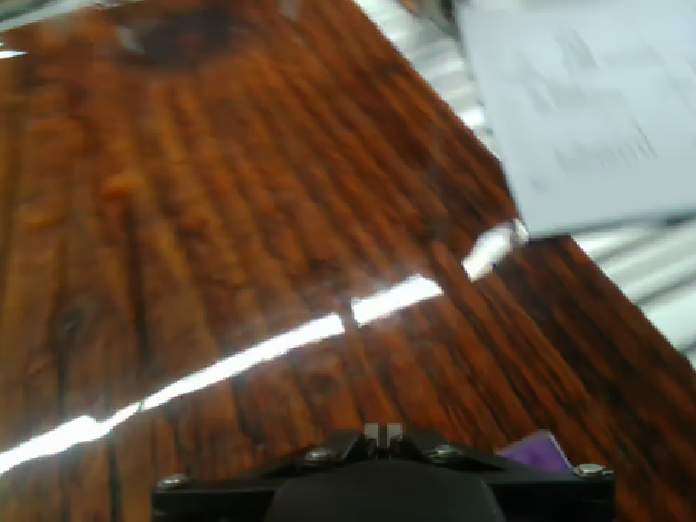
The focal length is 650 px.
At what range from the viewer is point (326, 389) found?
0.377m

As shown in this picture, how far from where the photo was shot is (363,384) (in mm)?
373

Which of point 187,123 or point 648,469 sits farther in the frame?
point 187,123

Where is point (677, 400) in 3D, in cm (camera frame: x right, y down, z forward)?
(16.9, 7.2, 32.7)

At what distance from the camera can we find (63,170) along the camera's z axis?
53.7 cm

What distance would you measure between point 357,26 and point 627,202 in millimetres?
285

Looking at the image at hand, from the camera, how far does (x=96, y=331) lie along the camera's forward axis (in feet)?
1.440

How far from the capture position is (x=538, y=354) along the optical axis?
35.8 centimetres

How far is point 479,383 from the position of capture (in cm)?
35.7

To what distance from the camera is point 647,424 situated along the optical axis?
0.324 metres

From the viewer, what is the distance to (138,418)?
39.6 cm

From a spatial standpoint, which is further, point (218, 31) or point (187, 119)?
point (218, 31)

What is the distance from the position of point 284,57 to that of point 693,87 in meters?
0.321

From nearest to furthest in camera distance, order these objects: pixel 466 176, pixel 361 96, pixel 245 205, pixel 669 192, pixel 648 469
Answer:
pixel 648 469
pixel 669 192
pixel 466 176
pixel 245 205
pixel 361 96

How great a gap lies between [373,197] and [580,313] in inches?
6.30

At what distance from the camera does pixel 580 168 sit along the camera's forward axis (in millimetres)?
421

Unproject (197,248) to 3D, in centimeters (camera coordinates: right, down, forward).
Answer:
(-10.2, -0.9, 45.8)

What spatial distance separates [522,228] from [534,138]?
77 mm

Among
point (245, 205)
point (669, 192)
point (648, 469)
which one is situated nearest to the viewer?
point (648, 469)

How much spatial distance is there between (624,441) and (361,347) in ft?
0.495

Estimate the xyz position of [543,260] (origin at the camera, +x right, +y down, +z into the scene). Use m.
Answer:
(0.118, 0.000, 0.390)

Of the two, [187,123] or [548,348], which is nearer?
[548,348]
